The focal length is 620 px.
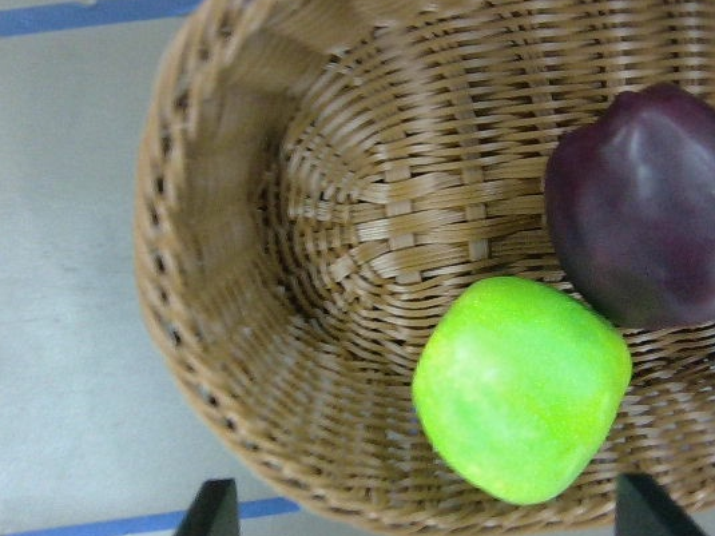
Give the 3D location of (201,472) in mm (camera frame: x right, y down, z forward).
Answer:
(-84, 109, 336)

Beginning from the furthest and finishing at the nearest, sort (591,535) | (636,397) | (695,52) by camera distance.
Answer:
1. (591,535)
2. (636,397)
3. (695,52)

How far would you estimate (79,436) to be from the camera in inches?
12.89

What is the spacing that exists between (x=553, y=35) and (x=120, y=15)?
187mm

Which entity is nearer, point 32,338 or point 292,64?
point 292,64

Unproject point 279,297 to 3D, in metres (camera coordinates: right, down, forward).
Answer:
(-0.034, 0.013, 0.275)

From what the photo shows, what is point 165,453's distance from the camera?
1.089 feet

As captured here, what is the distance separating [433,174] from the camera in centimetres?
26.3

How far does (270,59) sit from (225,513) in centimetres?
15.6

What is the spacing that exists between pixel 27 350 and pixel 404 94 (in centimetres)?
22.4

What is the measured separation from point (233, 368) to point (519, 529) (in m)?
0.131

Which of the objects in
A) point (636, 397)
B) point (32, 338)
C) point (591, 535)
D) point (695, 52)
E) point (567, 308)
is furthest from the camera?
point (591, 535)

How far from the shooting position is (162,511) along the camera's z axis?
341 millimetres

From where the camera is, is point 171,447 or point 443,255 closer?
point 443,255

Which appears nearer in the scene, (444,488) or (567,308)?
(567,308)

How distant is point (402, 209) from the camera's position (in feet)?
0.877

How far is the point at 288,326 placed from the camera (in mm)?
275

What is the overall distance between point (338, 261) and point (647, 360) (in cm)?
15.4

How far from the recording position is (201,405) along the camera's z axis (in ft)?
0.765

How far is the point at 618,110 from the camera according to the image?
212 millimetres

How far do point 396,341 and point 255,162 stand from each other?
3.96 inches

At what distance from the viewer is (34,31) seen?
27.8 cm

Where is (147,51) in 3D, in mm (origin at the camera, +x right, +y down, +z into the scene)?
(-94, -97, 281)
